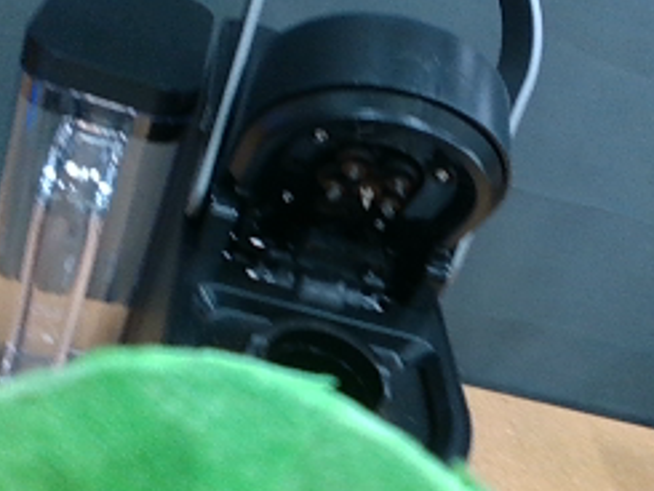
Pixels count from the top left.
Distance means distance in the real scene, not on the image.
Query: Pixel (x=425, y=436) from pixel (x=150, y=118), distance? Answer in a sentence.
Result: The distance separating pixel (x=425, y=436) and pixel (x=150, y=118) is roughly 18.1 cm.
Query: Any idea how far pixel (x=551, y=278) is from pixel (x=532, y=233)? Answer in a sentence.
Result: The distance of pixel (x=551, y=278) from pixel (x=532, y=233) is about 5.8 cm.
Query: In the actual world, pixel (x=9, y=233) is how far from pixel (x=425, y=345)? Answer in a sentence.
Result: Taking depth into account, pixel (x=9, y=233) and pixel (x=425, y=345) are 20.5 cm apart.
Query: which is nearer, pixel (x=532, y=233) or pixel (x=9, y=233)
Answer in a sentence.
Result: Weighing pixel (x=532, y=233) against pixel (x=9, y=233) for camera distance, the nearer is pixel (x=9, y=233).
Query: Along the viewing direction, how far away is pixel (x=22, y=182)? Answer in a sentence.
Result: Pixel (x=22, y=182) lies at roughly 37.9 cm from the camera.
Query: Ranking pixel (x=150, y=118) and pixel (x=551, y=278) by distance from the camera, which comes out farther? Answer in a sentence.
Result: Of pixel (x=150, y=118) and pixel (x=551, y=278), the more distant from the viewpoint is pixel (x=551, y=278).
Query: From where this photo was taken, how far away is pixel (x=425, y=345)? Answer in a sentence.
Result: Pixel (x=425, y=345) lies at roughly 34.2 cm from the camera.
